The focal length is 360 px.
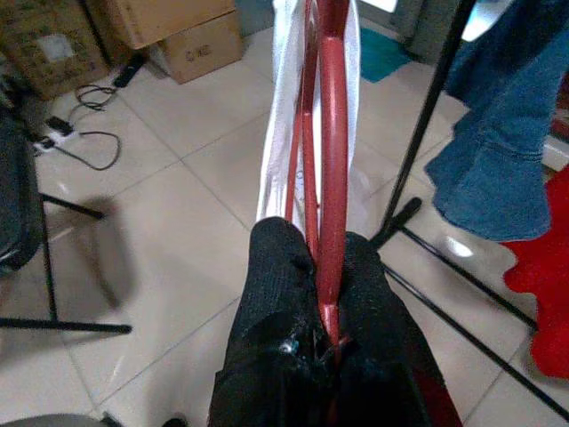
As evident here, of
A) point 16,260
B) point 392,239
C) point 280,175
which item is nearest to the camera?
point 280,175

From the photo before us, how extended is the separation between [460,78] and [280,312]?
0.67 meters

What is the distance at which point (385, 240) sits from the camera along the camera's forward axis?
1.00 metres

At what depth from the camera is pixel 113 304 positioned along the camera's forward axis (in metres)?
0.95

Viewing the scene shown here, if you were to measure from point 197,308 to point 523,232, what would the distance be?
2.419 feet

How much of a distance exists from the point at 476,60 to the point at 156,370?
35.64 inches

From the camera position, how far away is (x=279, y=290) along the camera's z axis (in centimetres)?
6.6

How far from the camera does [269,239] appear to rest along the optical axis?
3.22 inches

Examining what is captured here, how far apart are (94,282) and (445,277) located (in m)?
0.95

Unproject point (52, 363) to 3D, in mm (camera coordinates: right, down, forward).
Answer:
(-573, 374, 874)

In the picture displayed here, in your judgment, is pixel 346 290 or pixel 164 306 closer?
pixel 346 290

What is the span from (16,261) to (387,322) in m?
0.77

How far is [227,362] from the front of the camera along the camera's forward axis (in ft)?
0.20

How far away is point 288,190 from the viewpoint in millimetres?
135

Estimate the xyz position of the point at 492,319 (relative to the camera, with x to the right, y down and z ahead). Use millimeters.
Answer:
(504, 265, 866)

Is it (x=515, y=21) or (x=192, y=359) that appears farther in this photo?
(x=192, y=359)

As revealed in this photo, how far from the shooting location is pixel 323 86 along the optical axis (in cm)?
6.8

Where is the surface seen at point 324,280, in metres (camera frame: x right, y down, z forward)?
(0.007, 0.013, 0.066)

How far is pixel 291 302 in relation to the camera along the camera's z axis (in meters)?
0.06

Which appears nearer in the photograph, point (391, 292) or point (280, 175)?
point (391, 292)

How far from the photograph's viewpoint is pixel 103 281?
3.241ft

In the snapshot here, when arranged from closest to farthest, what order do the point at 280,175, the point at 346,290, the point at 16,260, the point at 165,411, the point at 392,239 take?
the point at 346,290
the point at 280,175
the point at 16,260
the point at 165,411
the point at 392,239

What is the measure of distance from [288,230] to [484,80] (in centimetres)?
58.4
